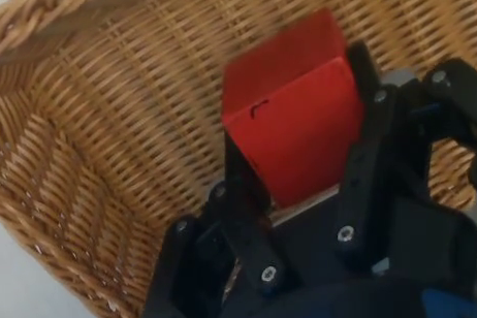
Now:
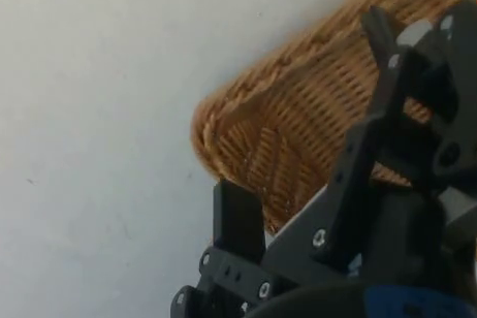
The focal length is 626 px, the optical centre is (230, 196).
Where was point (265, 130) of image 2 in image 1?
[35, 118]
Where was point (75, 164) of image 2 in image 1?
out of view
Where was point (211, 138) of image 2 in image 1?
out of view
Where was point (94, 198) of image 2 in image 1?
out of view
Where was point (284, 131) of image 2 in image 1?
[61, 122]
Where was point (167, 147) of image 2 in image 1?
out of view
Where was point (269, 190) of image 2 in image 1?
[35, 196]
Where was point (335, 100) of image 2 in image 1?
[126, 84]
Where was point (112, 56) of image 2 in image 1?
out of view
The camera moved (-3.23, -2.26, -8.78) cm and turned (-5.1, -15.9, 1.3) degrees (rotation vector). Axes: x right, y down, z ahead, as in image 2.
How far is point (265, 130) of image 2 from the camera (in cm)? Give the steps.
Same point in image 1: (35, 118)
Lens distortion: small
Without the rotation = (35, 118) rotated by (5.1, 15.9, -1.3) degrees = (211, 68)
Parallax in y = 68 - 130 = -62 px
Pixels from centre = 68 - 196 = -128 px
Depth = (focal length * move down - pixels from centre * move ahead) / parallax = (626 * (-2.26) - (-128) * (-8.78)) / (-62) = (-1414.76 - 1123.84) / (-62) = -2538.6 / (-62) = 40.9 cm
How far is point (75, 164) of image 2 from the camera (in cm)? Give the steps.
Same point in image 1: out of view, so can't triangulate
Depth ~ 46.6 cm
